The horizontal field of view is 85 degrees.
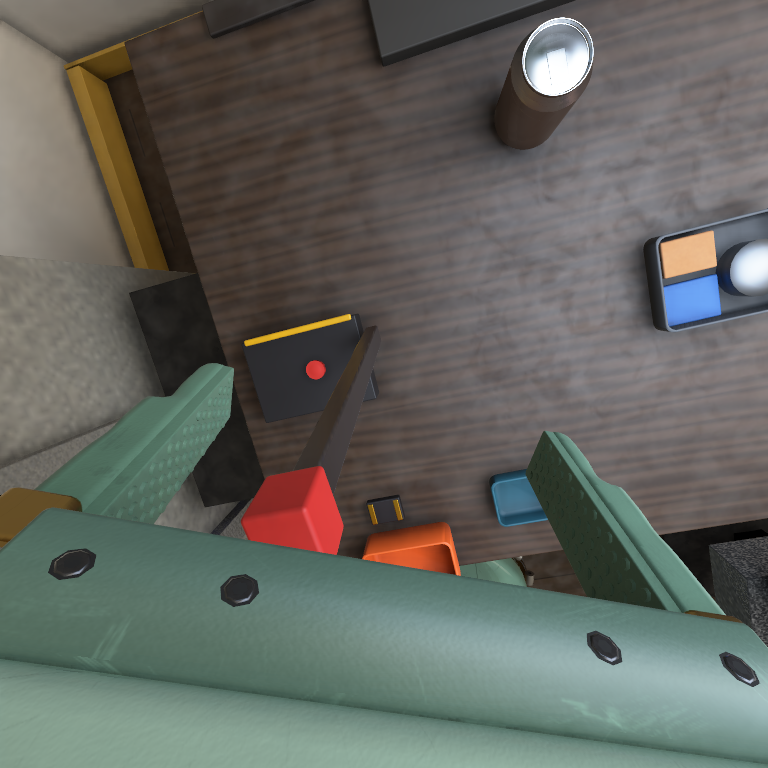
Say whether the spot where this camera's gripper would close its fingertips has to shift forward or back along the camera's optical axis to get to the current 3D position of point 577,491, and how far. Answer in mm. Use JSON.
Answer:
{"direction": "back", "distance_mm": 29}

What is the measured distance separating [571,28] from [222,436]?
0.77 metres

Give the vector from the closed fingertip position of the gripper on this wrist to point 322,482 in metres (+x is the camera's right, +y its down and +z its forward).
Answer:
(-0.026, 0.025, 0.016)

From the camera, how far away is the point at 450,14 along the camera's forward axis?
410 millimetres

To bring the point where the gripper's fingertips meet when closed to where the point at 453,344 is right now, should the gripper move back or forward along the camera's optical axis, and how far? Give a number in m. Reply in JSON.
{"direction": "forward", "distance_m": 0.343}

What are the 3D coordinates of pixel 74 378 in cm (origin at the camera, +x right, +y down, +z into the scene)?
(-48.5, -0.9, 66.0)

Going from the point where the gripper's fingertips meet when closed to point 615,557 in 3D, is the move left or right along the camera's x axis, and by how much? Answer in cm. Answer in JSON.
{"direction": "right", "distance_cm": 5.5}

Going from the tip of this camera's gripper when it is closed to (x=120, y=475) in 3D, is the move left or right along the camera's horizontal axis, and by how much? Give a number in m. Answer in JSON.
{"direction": "left", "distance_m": 0.055}

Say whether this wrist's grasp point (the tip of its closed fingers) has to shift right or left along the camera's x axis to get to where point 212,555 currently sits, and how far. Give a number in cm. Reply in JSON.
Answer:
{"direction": "left", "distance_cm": 2.5}

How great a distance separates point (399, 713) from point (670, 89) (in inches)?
22.58

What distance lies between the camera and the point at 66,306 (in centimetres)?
67.5

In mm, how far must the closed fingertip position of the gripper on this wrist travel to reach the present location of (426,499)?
412

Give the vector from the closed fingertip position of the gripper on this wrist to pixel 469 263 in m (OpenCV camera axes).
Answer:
(0.095, -0.150, 0.322)

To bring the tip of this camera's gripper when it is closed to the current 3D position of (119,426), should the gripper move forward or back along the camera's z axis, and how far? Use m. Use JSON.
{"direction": "back", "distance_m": 0.052}

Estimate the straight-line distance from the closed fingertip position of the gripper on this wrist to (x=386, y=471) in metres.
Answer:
0.40

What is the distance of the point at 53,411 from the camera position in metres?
0.61

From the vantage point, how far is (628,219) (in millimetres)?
448

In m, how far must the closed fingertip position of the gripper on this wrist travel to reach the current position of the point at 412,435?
0.38

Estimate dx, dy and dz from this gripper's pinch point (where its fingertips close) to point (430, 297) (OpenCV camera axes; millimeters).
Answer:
(52, -114, 334)

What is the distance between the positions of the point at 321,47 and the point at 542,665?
56.1 cm
